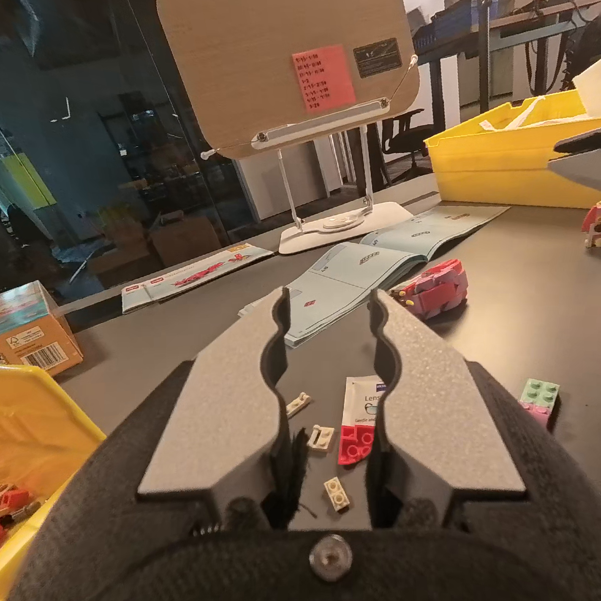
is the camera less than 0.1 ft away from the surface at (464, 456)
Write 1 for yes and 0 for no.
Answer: 0
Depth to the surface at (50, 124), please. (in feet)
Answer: 14
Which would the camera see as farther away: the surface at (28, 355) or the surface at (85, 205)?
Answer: surface at (85, 205)
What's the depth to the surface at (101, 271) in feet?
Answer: 10
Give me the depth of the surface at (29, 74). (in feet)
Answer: 14
